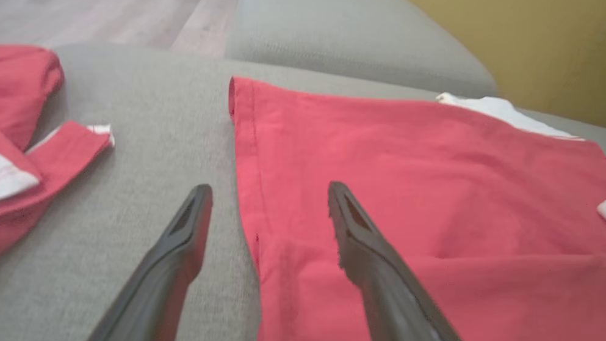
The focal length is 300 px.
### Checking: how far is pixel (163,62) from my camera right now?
About 31.8 cm

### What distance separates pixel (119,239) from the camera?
About 15.5 cm

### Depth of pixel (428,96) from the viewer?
About 40.1 cm

